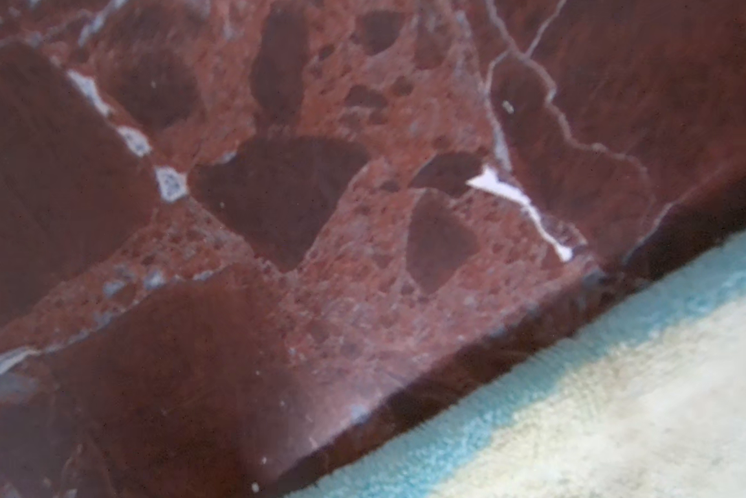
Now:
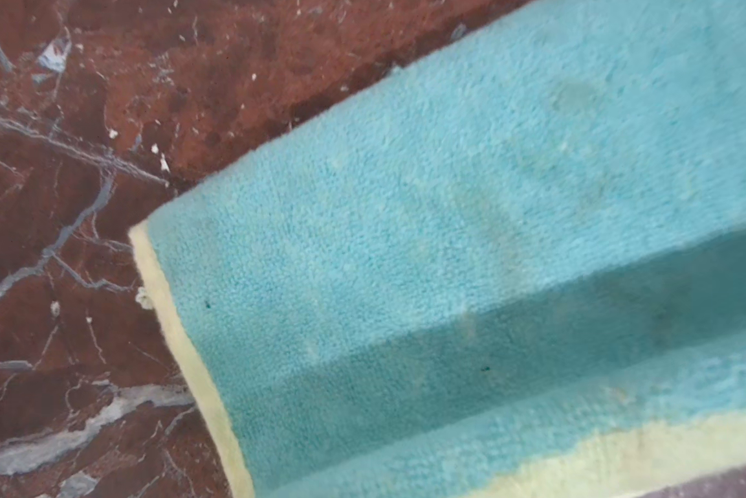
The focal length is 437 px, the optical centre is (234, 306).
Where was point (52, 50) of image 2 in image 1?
out of view
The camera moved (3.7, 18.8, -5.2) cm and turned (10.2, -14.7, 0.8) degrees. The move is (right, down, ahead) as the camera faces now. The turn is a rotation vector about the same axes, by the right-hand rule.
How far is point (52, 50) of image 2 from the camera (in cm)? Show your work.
In image 1: out of view, so can't triangulate
Estimated depth ≈ 14.8 cm
